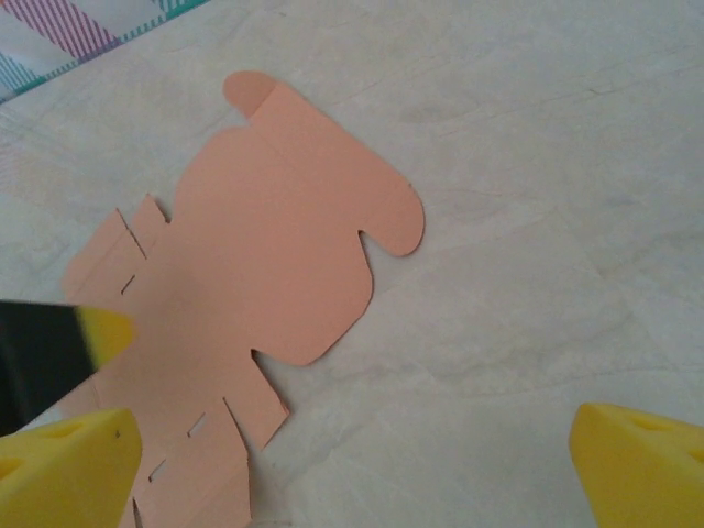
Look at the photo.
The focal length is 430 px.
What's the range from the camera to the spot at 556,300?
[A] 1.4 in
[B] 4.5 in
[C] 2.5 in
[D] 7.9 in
[D] 7.9 in
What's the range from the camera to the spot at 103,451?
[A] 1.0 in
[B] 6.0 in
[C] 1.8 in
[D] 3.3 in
[D] 3.3 in
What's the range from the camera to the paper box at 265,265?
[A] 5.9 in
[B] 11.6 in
[B] 11.6 in
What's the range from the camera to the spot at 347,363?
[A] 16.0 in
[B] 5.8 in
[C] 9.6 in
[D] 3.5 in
[C] 9.6 in
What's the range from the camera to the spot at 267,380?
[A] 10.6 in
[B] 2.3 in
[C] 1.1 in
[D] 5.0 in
[A] 10.6 in
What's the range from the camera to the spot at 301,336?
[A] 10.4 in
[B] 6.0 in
[A] 10.4 in
